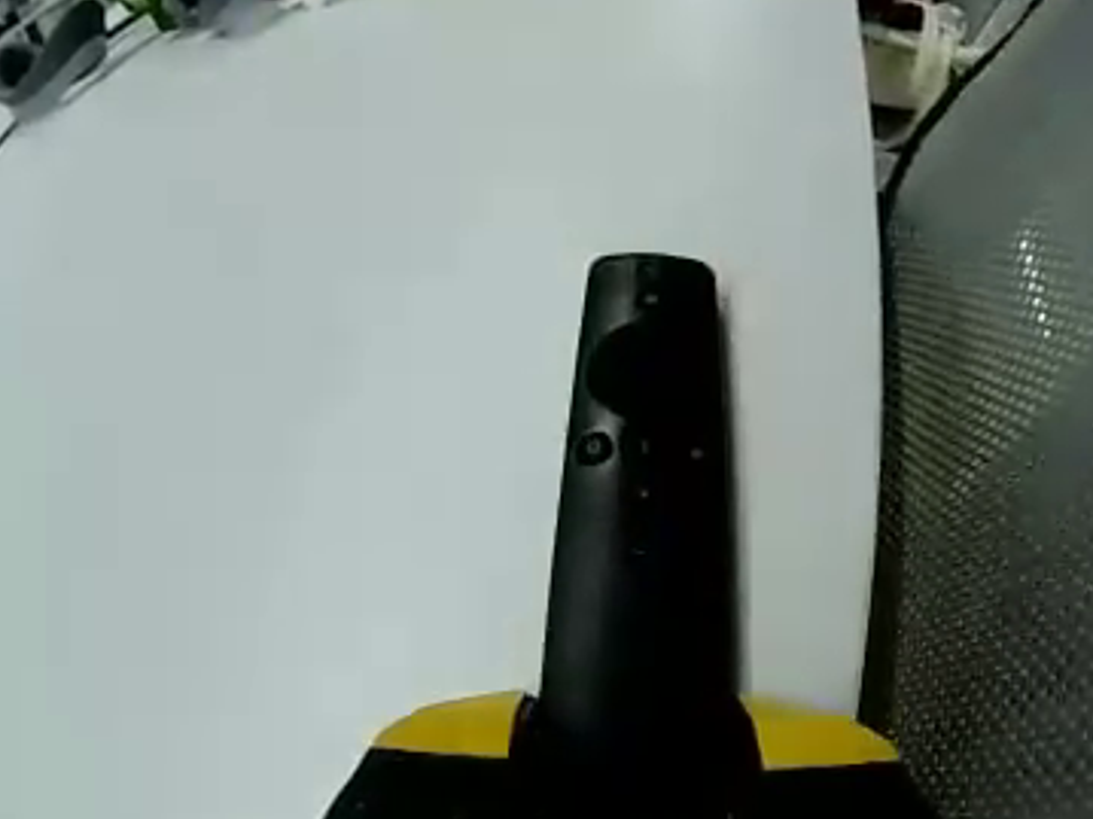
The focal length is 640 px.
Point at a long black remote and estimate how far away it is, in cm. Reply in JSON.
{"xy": [637, 729], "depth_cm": 9.8}
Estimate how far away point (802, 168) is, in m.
0.235
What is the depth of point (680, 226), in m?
0.214
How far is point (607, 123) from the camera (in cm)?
25.8
